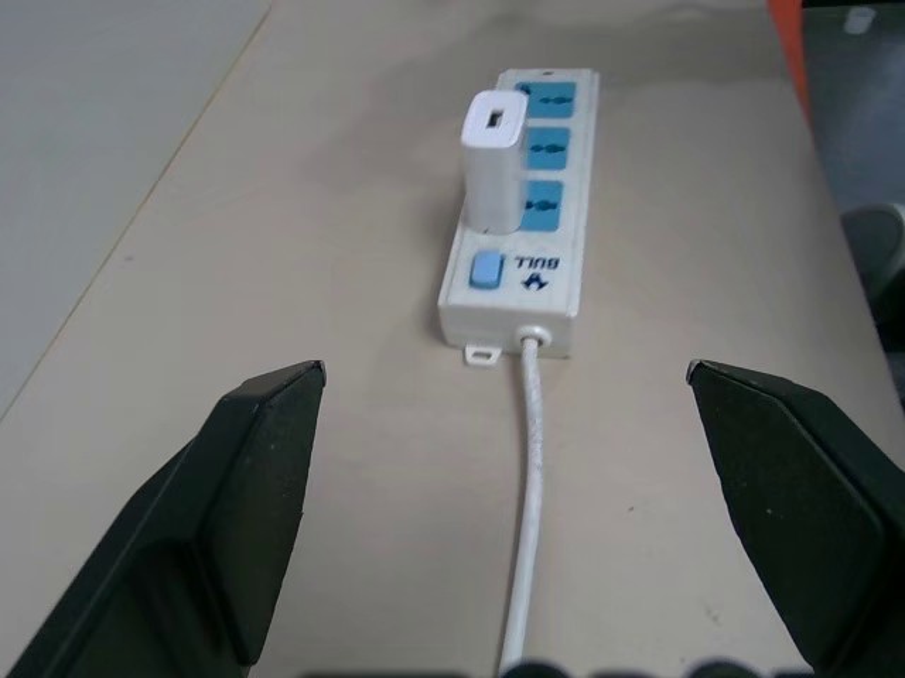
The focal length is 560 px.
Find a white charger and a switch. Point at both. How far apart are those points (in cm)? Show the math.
White charger: at (498, 112), depth ≈ 21.8 cm
Switch: at (488, 260), depth ≈ 22.9 cm
Difference across the image ≈ 5.7 cm
Depth difference = 22.9 − 21.8 = 1.1 cm
Distance = √(difference across the image² + depth difference²) = √(5.7² + 1.1²) = 5.8 cm
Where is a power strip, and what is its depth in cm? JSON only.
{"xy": [511, 288], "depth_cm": 22.6}
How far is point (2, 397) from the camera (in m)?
0.26
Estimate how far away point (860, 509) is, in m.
0.06
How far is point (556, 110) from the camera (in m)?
0.28
